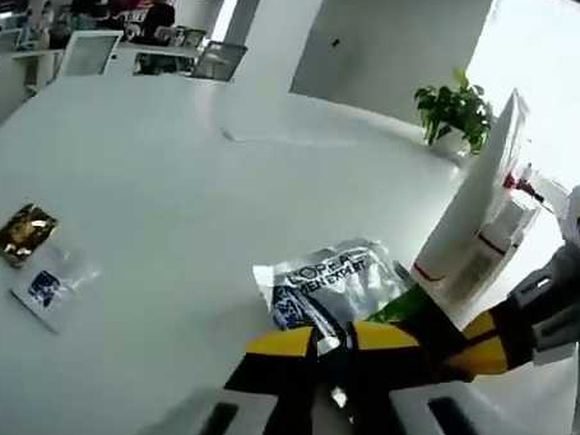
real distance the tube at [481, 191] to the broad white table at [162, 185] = 0.283m.
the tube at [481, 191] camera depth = 0.146m.
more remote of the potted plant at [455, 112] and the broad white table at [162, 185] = The potted plant.
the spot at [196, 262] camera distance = 0.191m.
